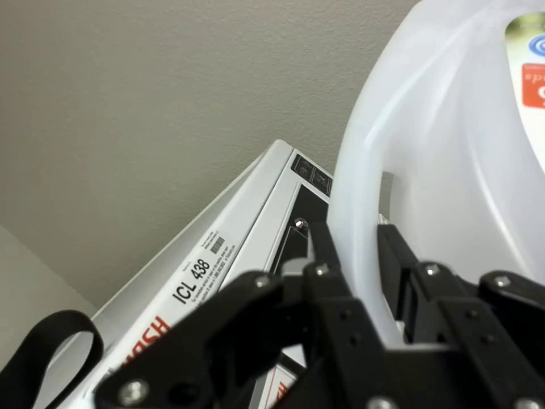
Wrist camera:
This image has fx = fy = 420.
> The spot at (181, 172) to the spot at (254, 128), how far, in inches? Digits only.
8.5
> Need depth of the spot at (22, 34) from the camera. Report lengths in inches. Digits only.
36.1
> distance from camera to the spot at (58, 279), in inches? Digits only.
48.2
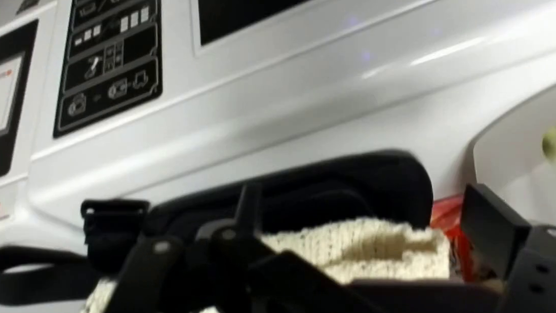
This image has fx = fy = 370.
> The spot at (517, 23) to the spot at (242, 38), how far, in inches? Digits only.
6.7
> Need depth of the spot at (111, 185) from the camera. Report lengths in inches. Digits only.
11.6
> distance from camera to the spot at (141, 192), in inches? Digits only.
11.8
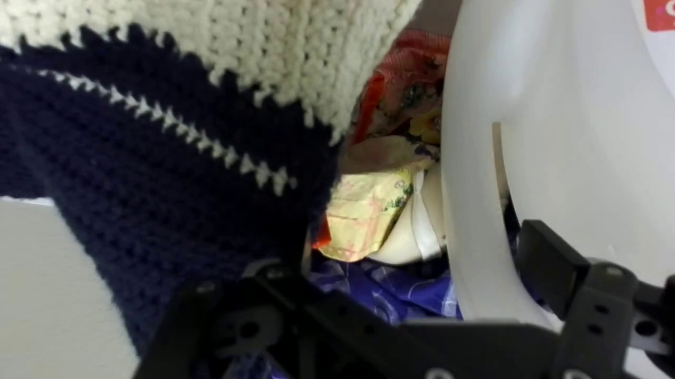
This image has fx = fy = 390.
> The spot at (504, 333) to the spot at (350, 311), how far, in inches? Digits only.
1.5
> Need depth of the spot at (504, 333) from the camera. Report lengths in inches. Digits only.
3.6
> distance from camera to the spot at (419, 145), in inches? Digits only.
10.2
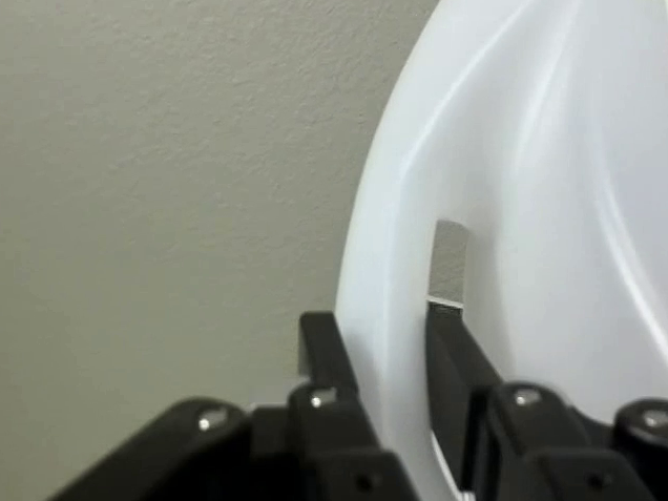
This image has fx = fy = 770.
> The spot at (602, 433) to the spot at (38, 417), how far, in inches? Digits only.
39.2
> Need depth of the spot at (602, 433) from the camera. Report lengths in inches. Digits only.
5.1
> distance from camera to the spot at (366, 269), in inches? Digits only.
6.5
